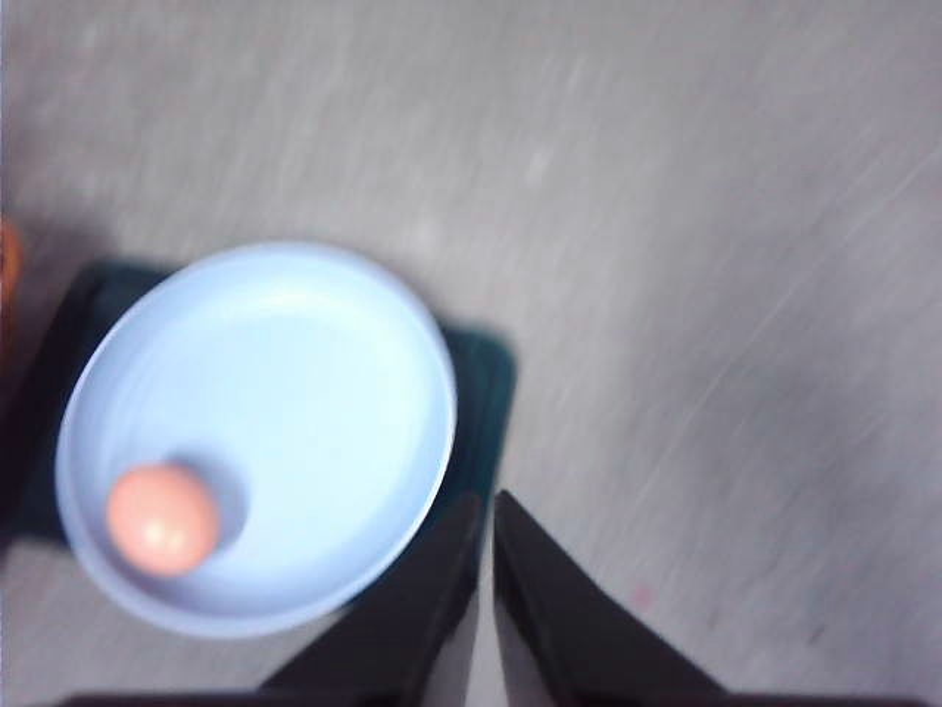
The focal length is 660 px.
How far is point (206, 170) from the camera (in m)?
0.44
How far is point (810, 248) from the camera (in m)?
0.44
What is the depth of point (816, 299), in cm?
42.4
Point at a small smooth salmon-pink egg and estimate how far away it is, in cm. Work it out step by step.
Position in the image: (162, 508)
Endpoints: (162, 464), (162, 575)
Size in the image = 575 − 464 = 111 px
Actual size ≈ 5.2 cm
Depth = focal length × actual size / size in the image = 660 × 5.2 / 111 = 30.9 cm
